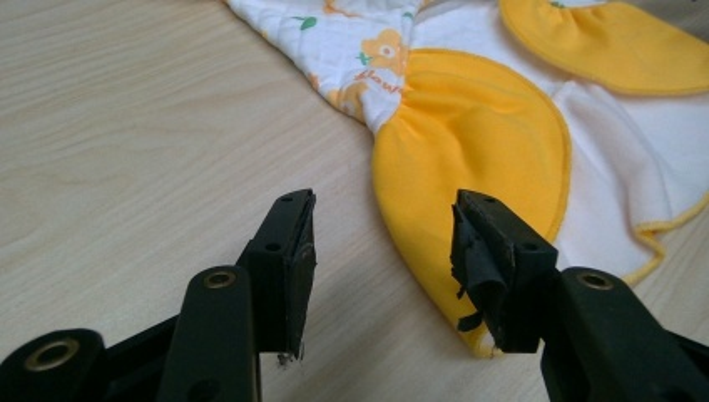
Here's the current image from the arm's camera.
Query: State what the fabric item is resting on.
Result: The fabric item is resting on a light-coloured wood-grain surface.
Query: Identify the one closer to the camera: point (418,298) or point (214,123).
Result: point (418,298)
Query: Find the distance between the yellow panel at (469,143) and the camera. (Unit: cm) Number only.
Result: 15.0
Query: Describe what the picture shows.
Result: A black two-fingered gripper is over a light wood-grain surface, with a white and yellow fabric item that has a printed section lying in front of it.
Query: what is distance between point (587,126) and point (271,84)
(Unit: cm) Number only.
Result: 15.1
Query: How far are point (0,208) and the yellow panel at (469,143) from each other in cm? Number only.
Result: 17.6
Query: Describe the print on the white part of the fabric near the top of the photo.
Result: It has orange and green printed designs, including a flower-like shape and some orange lettering.
